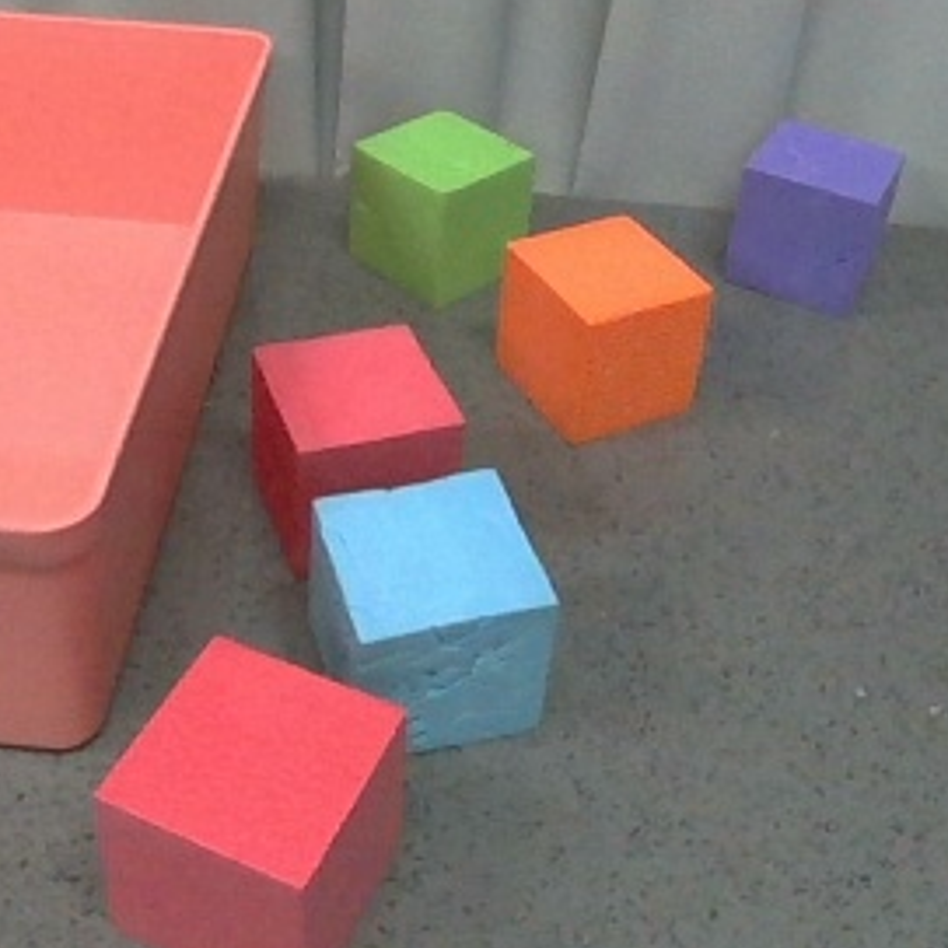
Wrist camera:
Going from the bottom of the image toward the top, which do you get to later: the smooth blue block at (432,596) or the purple block at (813,187)?
A) the smooth blue block
B) the purple block
B) the purple block

Put a dot at the midpoint of the smooth blue block at (432,596) and the red block at (253,806): is the smooth blue block at (432,596) to the dot's right or left?
A) left
B) right
B) right

To make the purple block at (813,187) as far from the camera as the red block at (253,806), which way would the purple block at (813,187) need to move, away from the camera or toward the camera?
A) toward the camera
B) away from the camera
A) toward the camera

Is there more horizontal room between the red block at (253,806) and the right edge of the photo than between it and the left edge?
A) yes
B) no
A) yes

If the smooth blue block at (432,596) and the purple block at (813,187) were slid sideways until both sat on one line of sight from the camera, which would be hidden behind the other, the smooth blue block at (432,596) or the purple block at (813,187)?
A) the purple block
B) the smooth blue block
A) the purple block

Swiping on a touchscreen showing this image from the purple block at (813,187) straight over to the smooth blue block at (432,596), would the swipe go right or left?
A) right
B) left
B) left

